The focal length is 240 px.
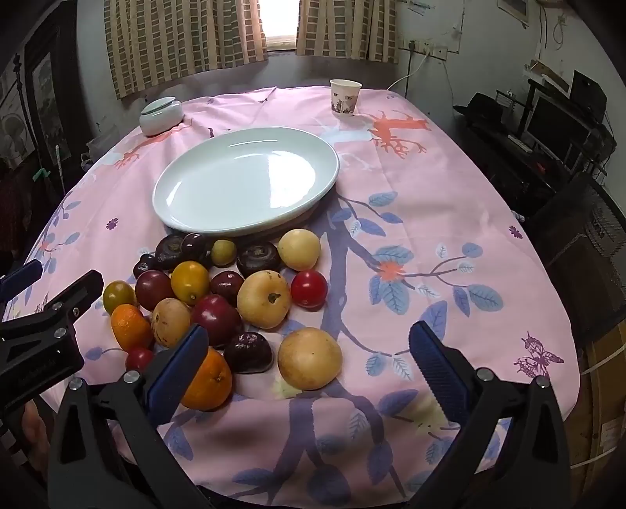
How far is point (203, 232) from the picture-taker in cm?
21.5

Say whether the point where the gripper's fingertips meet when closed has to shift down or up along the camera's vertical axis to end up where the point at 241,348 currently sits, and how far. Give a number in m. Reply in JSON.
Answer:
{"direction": "down", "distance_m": 0.027}

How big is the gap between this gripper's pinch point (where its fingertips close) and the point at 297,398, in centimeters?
6.2

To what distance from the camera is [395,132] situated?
41.1 centimetres

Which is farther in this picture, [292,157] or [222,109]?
[222,109]

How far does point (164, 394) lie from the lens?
6.1 cm

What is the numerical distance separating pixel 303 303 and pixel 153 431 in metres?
0.155

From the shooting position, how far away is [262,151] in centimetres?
36.1

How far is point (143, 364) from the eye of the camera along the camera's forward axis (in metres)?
0.137

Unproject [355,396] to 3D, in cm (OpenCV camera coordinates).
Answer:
(3.1, 9.4, 14.0)

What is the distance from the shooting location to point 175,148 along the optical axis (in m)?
0.405

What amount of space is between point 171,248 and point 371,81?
48.79 inches

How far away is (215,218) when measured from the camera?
10.48 inches

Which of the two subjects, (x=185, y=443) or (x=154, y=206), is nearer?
(x=185, y=443)

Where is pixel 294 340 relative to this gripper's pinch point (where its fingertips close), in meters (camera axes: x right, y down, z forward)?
(-0.011, 0.021, 0.027)

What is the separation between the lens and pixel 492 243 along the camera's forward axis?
0.763 ft

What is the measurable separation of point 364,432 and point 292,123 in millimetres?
522

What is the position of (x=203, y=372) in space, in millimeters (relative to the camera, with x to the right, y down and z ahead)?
(-66, 72, 125)

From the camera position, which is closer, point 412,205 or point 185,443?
point 185,443

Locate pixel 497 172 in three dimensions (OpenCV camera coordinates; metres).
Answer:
(0.790, -0.354, 0.739)

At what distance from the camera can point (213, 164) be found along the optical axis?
346 millimetres

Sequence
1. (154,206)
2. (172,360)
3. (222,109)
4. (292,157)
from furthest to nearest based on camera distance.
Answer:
1. (222,109)
2. (292,157)
3. (154,206)
4. (172,360)

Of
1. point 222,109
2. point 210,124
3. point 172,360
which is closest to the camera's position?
point 172,360

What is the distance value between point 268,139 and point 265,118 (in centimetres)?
17.7

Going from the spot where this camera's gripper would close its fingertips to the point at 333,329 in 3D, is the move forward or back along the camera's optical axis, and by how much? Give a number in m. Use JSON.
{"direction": "forward", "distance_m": 0.060}

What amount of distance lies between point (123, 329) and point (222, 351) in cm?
8.9

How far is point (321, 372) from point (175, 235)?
7.90 inches
